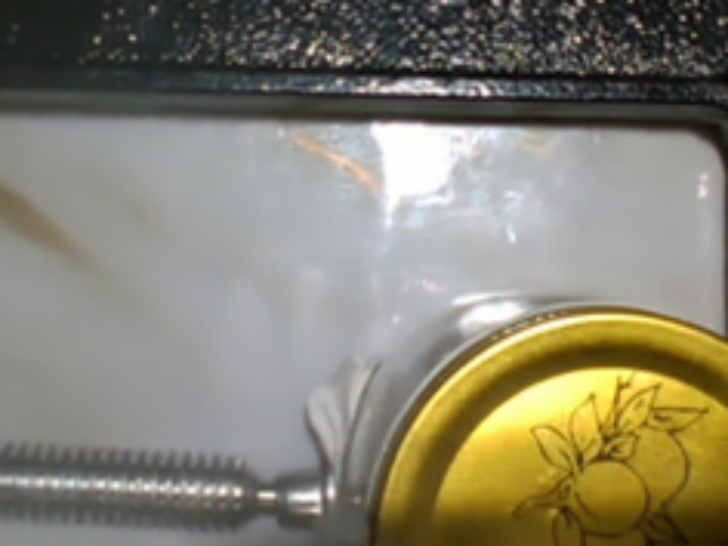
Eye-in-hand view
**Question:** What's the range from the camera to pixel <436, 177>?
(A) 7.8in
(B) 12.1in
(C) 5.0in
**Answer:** B

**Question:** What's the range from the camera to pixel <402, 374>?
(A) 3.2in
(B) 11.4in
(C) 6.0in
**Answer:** B

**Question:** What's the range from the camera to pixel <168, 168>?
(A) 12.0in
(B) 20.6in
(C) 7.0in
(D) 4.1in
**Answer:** A

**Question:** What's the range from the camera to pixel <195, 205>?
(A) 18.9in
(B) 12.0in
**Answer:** B

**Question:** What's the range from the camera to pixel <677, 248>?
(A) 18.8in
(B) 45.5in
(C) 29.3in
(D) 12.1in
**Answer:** D

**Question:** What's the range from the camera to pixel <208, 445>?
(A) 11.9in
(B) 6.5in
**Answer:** A

